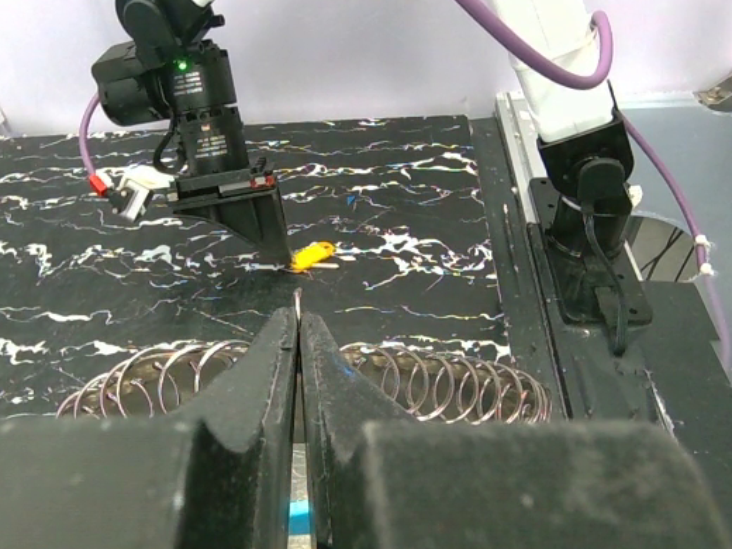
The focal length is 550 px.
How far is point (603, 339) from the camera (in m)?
0.454
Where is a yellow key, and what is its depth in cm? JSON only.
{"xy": [317, 252], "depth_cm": 56.3}
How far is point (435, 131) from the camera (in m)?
0.706
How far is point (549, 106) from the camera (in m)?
0.423
